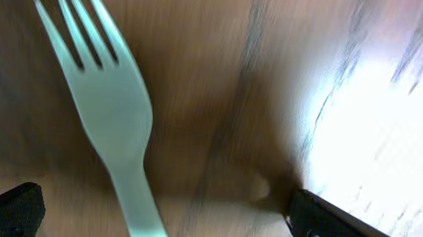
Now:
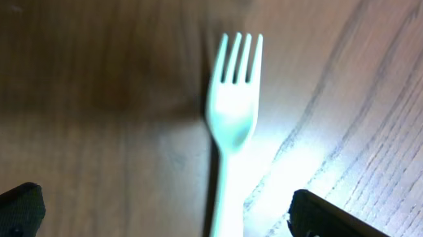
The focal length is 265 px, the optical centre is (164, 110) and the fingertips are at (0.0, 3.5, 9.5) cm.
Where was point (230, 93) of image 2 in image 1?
[98, 83]
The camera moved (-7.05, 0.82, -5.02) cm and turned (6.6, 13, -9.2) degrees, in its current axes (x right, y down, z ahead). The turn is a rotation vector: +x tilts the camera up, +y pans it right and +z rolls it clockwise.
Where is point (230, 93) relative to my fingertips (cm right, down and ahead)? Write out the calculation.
Same point in image 1: (98, 83)
Lens distortion: small
Corrected for the turn = (98, 83) rotated by (-6.6, -13, 9.2) degrees = (33, 97)
Shift in x = 33 - 230 = -197 px
Pixels from centre = 33 - 164 = -131 px
Depth = (focal length * move right - pixels from centre * move ahead) / shift = (265 * (-7.05) - (-131) * (-5.02)) / (-197) = (-1868.25 - 657.62) / (-197) = -2525.87 / (-197) = 12.8 cm
Right of the camera = (x - centre x) * depth / focal length = (230 - 164) * 12.8 / 265 = 3.2 cm
Down from the camera = (y - centre y) * depth / focal length = (93 - 110) * 12.8 / 265 = -0.8 cm
From the fingertips = (right, down, depth) - fingertips = (3.2, -0.8, 12.8) - (0.0, 3.5, 9.5) = (3.2, -4.3, 3.3) cm
If I closed now, would that point be between the fingertips? no
